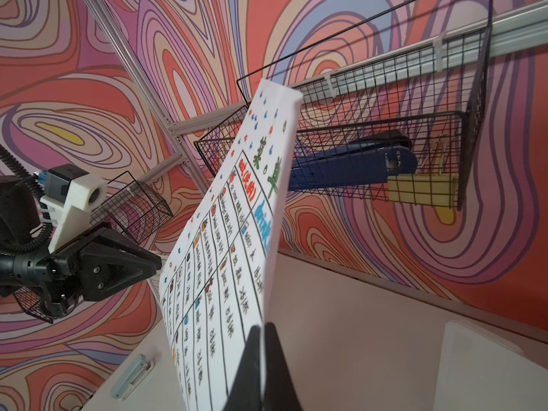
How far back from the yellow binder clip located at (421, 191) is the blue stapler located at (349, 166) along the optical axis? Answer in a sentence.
That's about 6.1 centimetres.
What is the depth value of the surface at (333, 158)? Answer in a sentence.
It's 28.4 centimetres away.
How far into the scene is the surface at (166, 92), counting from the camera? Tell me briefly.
70.8 centimetres, roughly.
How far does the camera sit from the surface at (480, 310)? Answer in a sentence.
The surface at (480, 310) sits about 47.2 centimetres away.
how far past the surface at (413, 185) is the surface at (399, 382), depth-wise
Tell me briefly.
20.6 centimetres farther.
